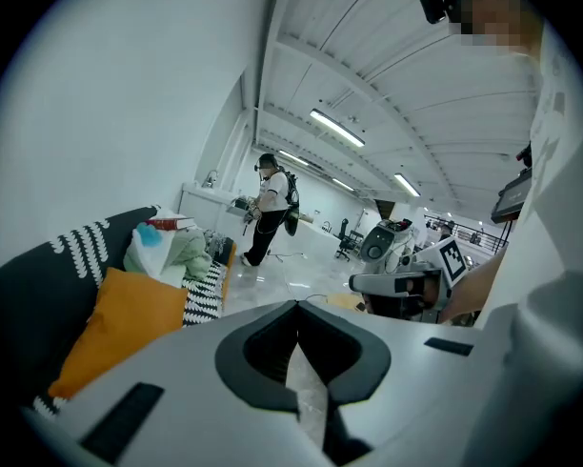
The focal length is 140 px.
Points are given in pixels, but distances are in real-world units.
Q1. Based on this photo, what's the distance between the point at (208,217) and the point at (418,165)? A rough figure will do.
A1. About 399 cm, straight-line.

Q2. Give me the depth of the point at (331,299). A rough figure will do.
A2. Roughly 98 cm from the viewpoint.

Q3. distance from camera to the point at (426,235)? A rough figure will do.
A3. Maybe 369 cm.

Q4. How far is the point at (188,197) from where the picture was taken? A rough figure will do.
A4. The camera is 120 cm from the point at (188,197).

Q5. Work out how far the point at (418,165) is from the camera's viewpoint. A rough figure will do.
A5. The camera is 235 cm from the point at (418,165).

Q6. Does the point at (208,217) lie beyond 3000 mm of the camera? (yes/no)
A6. no

